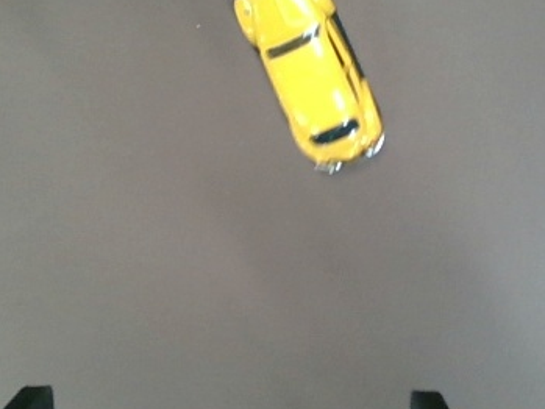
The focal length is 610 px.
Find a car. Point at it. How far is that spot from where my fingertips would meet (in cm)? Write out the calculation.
Where the fingertips would meet: pixel (237, 403), depth ≈ 16.4 cm
Car: pixel (284, 8), depth ≈ 29.1 cm
Ahead = object depth − fingertip depth = 29.1 − 16.4 = 12.7 cm
Right of the fingertips ≈ 1.5 cm
Down from the fingertips ≈ -14.4 cm
Distance = √(ahead² + right² + down²) = √(12.7² + 1.5² + (-14.4)²) = 19.3 cm
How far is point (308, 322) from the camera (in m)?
0.373
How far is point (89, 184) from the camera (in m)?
0.368
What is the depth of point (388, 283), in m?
0.358
